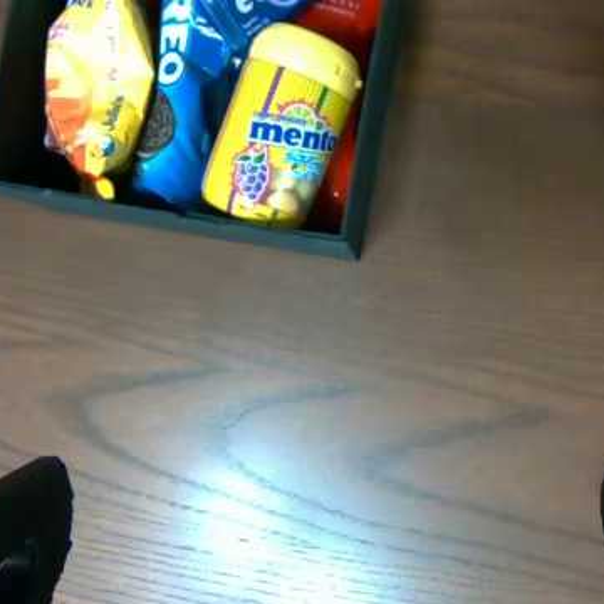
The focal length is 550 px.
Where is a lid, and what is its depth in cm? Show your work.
Position in the image: (287, 44)
Edge pixels: (258, 34), (358, 78)
Size in pixels = sqrt((358 - 258)^2 + (78 - 34)^2) = 109 px
Real size ≈ 5.1 cm
Depth = focal length * real size / size in pixels = 550 * 5.1 / 109 = 25.7 cm
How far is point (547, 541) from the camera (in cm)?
30.4
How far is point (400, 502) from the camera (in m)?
0.32
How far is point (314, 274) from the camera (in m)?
0.33
